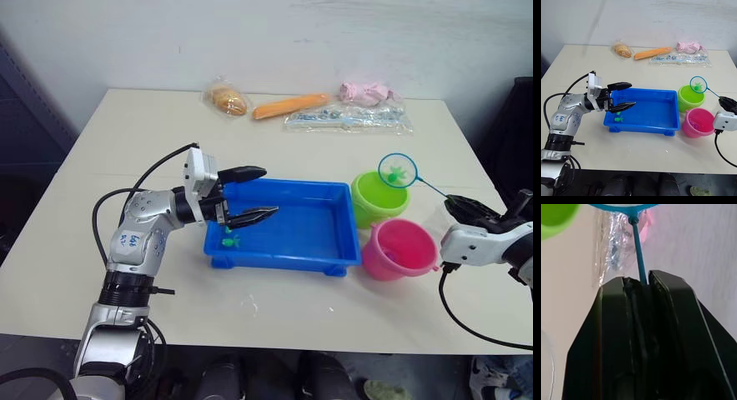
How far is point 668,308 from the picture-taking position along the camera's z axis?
2.67 inches

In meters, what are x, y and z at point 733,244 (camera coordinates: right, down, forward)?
(0.198, -0.120, 0.629)

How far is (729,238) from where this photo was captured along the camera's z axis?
2.048 ft

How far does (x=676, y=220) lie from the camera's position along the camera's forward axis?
1.943 feet

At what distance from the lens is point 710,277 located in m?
0.66

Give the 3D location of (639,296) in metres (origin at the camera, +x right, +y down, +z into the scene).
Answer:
(0.000, -0.001, 0.078)

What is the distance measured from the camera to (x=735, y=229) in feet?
2.02

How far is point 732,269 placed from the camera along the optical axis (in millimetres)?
649

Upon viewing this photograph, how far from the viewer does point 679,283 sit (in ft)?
0.25

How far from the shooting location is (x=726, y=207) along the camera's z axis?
0.60 m

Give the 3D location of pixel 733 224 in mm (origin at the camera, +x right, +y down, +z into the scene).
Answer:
(193, -159, 611)

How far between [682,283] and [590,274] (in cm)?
36.7

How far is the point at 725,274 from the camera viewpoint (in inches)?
25.76
